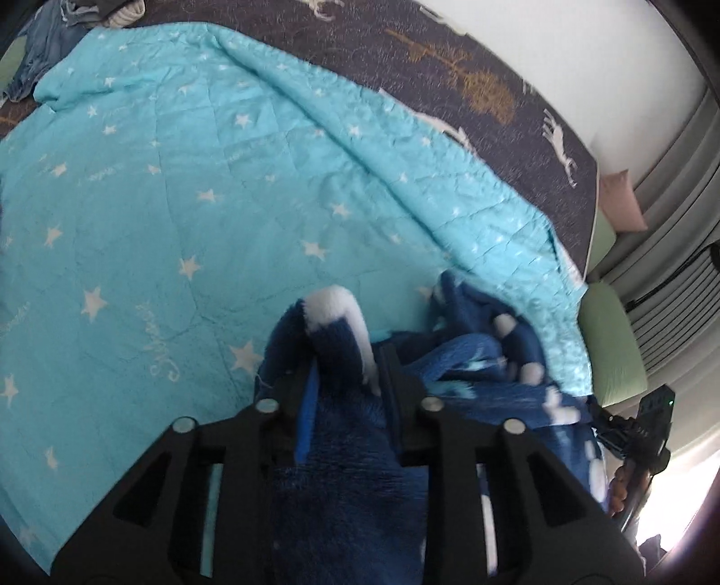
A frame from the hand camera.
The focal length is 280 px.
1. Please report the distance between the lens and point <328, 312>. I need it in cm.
~10.4 centimetres
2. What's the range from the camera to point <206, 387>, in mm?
~128 millimetres
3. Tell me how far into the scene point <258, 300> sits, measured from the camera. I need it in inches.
~6.8 inches
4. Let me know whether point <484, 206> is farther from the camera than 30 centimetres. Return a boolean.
true
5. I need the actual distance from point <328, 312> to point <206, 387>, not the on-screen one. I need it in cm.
~8.7 centimetres
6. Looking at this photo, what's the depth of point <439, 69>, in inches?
~20.9 inches
